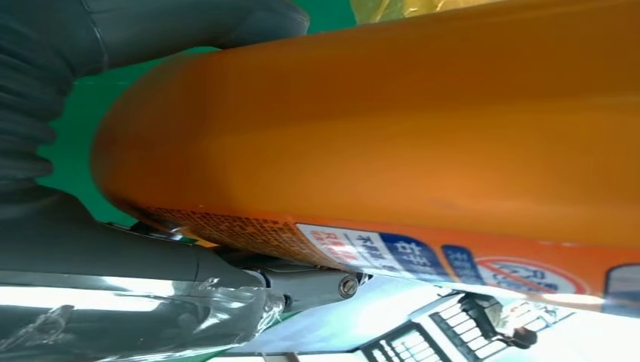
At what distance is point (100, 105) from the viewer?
0.648 feet

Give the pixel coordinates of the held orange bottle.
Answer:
(423, 151)
